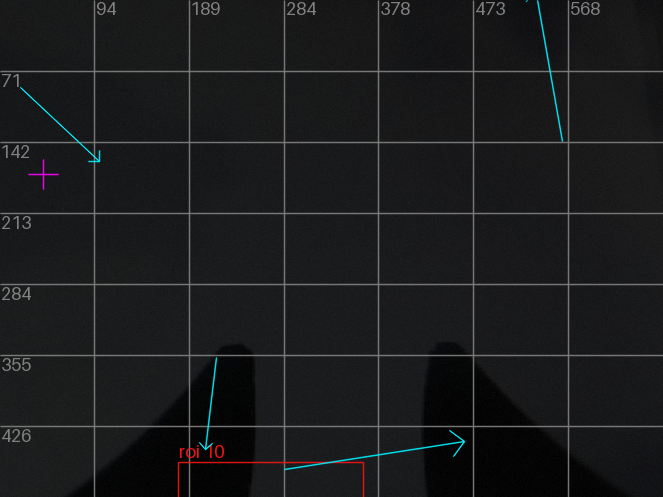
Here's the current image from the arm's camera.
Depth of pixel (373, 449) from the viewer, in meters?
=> 0.267 m
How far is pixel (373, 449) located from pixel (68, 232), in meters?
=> 0.139 m
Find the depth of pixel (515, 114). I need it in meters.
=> 0.254 m
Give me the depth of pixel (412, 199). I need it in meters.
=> 0.254 m
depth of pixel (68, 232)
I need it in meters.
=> 0.239 m
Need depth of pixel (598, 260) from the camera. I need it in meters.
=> 0.268 m
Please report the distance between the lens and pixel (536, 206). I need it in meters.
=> 0.261 m
